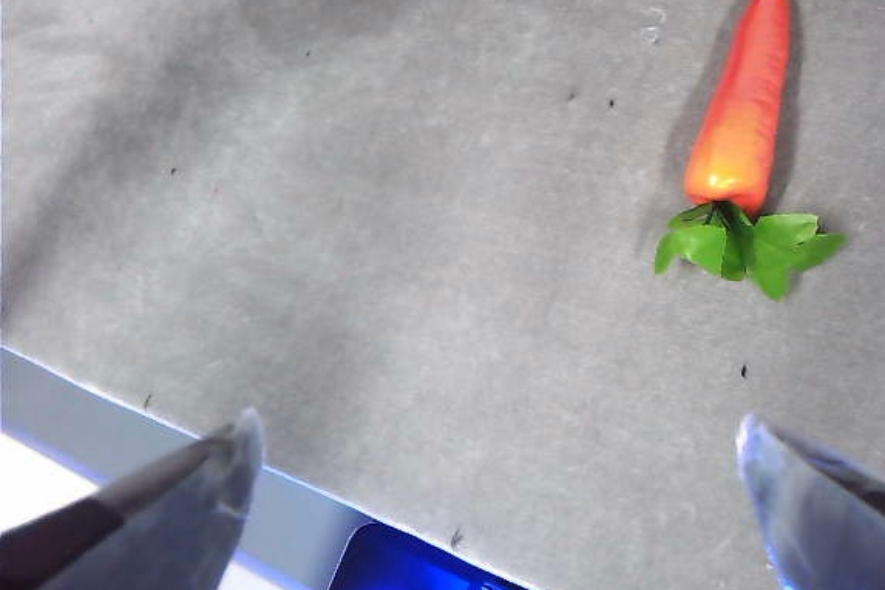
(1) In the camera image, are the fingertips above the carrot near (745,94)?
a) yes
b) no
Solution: b) no
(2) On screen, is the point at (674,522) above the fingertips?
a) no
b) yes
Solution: a) no
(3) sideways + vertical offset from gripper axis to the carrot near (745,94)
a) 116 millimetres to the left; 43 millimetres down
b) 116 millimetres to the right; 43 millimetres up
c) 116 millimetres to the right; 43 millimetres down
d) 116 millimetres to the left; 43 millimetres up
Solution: b) 116 millimetres to the right; 43 millimetres up
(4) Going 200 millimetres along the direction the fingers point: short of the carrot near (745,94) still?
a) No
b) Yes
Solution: b) Yes
